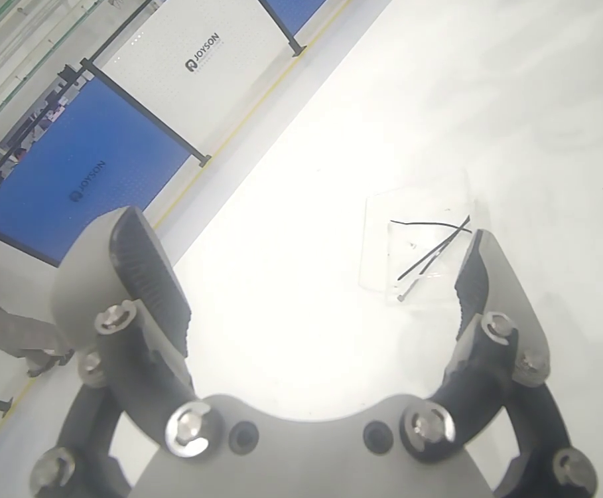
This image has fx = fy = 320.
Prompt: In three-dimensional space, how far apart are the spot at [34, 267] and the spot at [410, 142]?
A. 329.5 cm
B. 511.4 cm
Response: A

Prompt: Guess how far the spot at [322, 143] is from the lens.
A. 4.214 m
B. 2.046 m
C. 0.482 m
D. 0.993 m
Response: C

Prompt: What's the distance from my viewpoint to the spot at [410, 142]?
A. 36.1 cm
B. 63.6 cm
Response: A

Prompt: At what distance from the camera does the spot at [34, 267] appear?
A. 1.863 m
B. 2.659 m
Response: B

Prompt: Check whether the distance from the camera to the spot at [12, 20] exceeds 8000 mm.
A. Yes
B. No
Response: B

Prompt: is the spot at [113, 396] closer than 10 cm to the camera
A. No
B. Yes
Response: B

